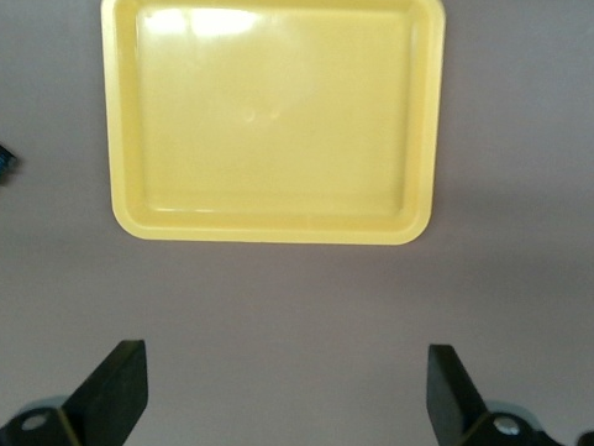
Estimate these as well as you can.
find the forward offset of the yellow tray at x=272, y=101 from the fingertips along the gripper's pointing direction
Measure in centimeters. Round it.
35 cm more.

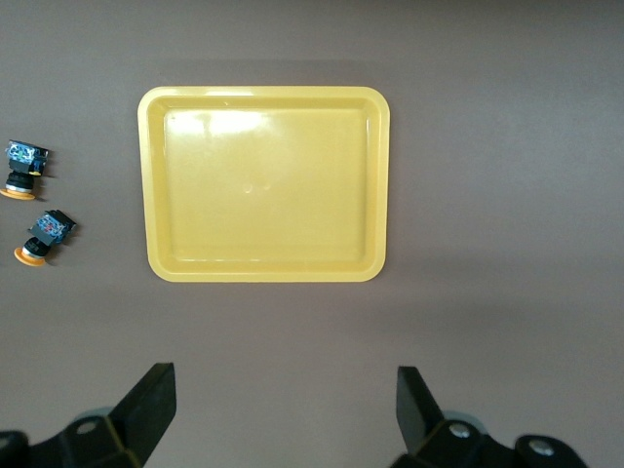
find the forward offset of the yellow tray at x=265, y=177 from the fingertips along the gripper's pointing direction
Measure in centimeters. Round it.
39 cm more.

